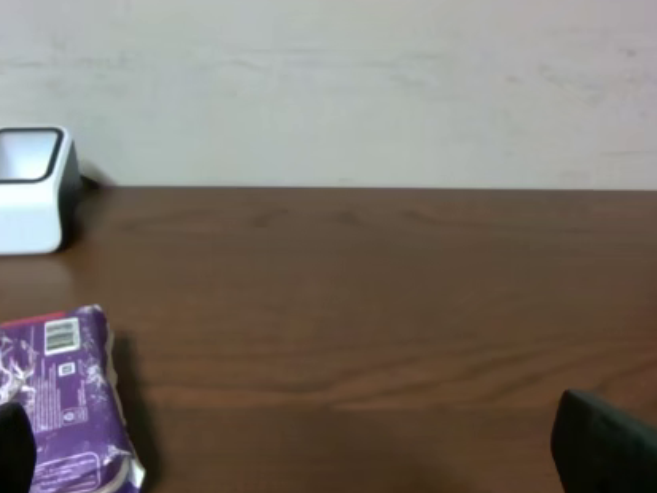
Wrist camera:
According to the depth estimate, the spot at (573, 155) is 605 mm from the camera.
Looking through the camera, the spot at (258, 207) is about 546 mm away.
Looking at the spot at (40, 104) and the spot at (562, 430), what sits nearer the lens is the spot at (562, 430).
